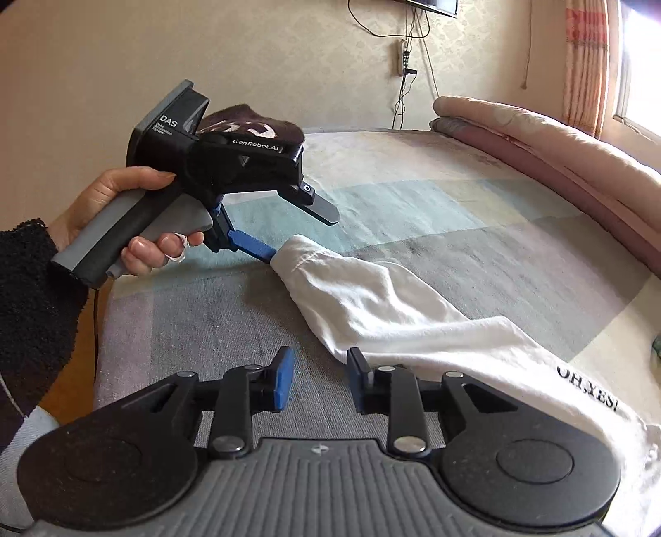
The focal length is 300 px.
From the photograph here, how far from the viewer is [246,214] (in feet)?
1.41

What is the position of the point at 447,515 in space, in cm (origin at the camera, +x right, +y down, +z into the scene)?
(2.0, 3.7, 3.5)

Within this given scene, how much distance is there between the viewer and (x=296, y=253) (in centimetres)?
30.3

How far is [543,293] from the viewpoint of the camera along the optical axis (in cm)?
30.8

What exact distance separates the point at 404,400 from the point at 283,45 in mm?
1550

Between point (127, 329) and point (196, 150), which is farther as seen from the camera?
point (127, 329)

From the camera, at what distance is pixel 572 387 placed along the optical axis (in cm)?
20.3

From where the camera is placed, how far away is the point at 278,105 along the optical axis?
4.253ft

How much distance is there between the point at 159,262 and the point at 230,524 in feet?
0.70

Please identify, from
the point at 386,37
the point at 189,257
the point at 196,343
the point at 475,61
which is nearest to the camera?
the point at 196,343

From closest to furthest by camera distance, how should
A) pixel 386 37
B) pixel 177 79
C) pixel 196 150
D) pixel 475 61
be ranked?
pixel 196 150
pixel 177 79
pixel 386 37
pixel 475 61

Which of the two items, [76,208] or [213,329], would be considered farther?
[213,329]

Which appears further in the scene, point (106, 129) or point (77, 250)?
point (106, 129)

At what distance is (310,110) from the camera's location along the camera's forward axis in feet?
4.45

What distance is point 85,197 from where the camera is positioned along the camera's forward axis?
18.2 centimetres

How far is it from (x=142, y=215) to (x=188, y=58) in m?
1.33

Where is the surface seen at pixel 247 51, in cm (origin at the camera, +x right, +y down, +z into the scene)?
(-32.9, -105.8, 107.8)

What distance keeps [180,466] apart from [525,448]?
7.0cm

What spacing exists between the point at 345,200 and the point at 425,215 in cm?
12.7

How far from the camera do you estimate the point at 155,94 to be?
1.06m

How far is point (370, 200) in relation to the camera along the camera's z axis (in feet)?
1.54

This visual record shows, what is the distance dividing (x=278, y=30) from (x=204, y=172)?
137.2 cm

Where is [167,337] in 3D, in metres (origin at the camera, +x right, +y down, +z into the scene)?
(-0.138, 0.049, 0.253)
